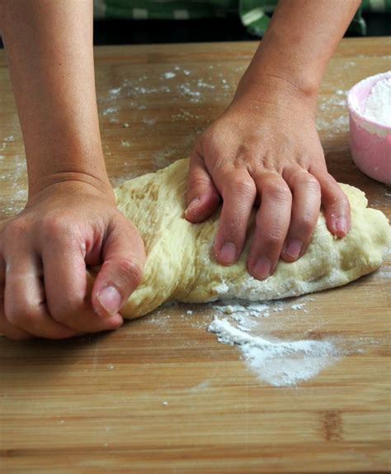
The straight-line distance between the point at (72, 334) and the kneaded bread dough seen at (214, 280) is 12.1 cm.
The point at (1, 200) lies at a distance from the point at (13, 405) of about 24.9 cm.
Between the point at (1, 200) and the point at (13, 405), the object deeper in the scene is the point at (1, 200).
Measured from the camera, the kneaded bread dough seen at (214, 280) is 83.0 cm away.
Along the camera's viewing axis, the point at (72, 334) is 79.6 cm out.
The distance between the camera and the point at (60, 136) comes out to 85.1 cm.
